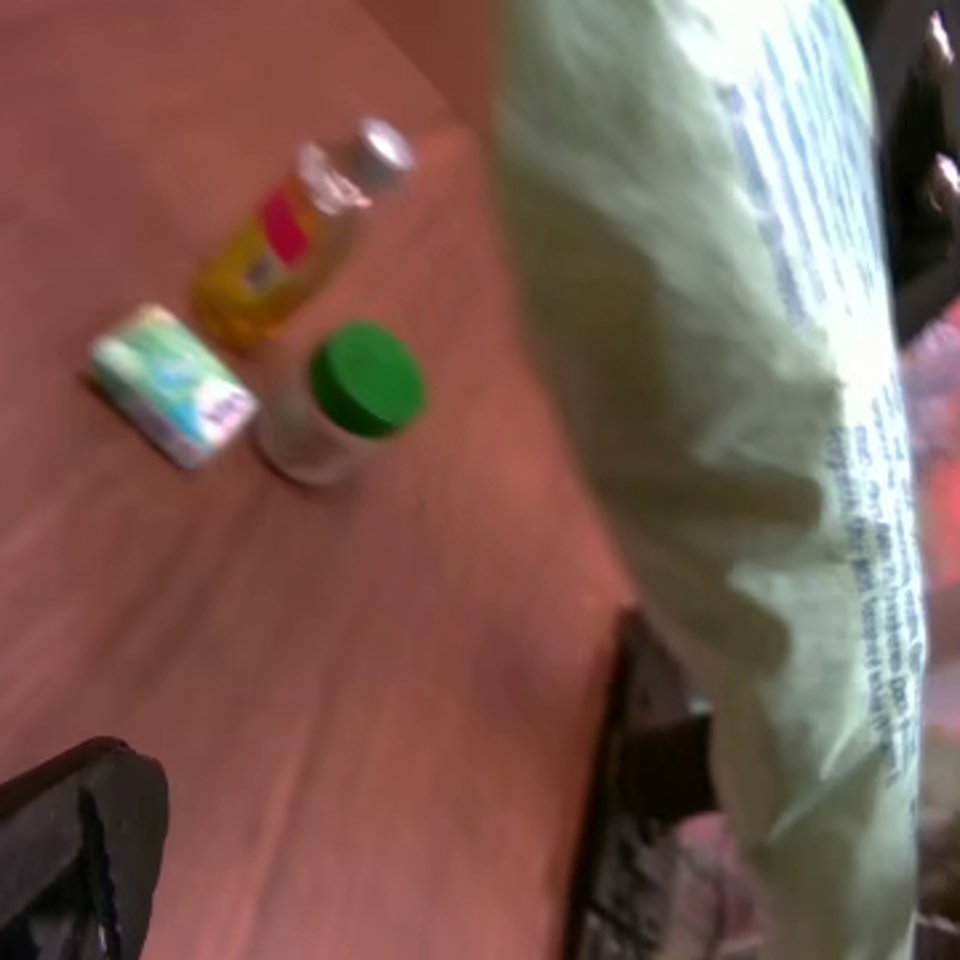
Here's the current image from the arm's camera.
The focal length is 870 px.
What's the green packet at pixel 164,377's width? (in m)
roughly 0.053 metres
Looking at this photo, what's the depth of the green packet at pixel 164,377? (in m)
roughly 0.437 metres
